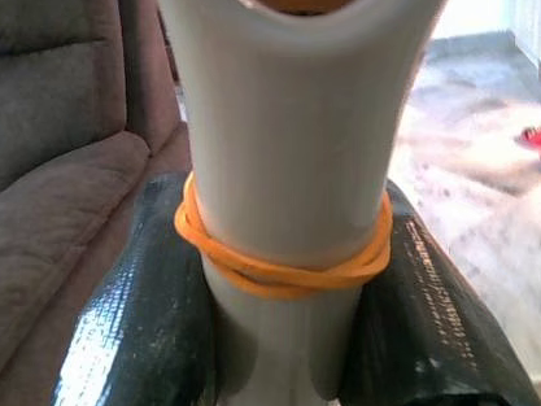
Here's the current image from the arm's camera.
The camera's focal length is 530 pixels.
Of the pair the surface at [129, 57] and the surface at [279, 9], the one farther out is the surface at [129, 57].
For the surface at [123, 101] versus the surface at [374, 60], the deeper object is the surface at [123, 101].
The surface at [3, 59] sits 88.3cm from the camera.
Going straight from the surface at [374, 60] to the surface at [123, 101] covers 95.2cm.
From the look of it, the surface at [96, 81] is 89.4cm from the camera.
